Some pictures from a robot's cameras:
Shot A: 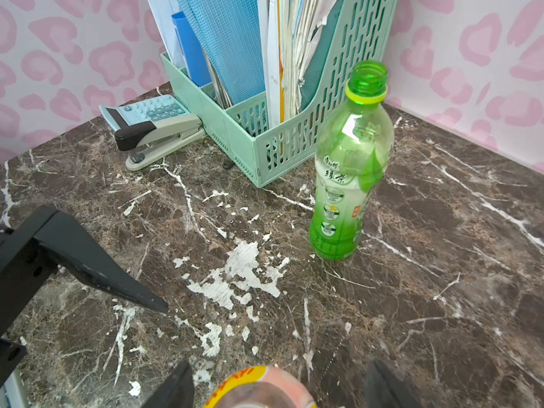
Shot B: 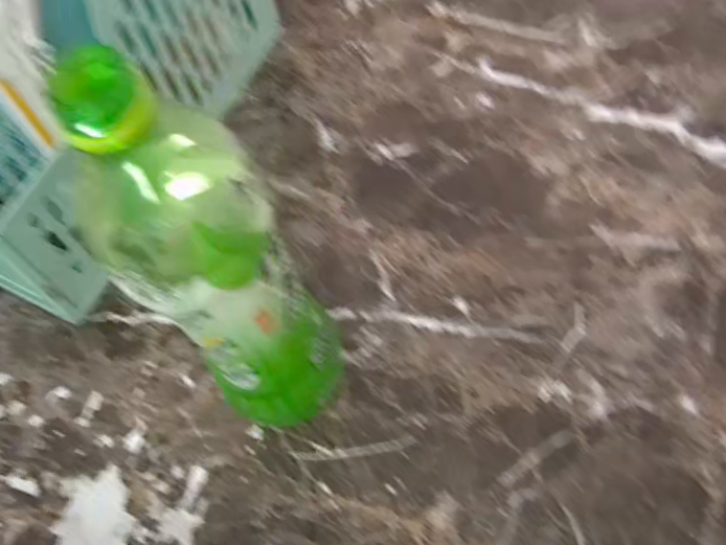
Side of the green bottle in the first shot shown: right.
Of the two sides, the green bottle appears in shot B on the left.
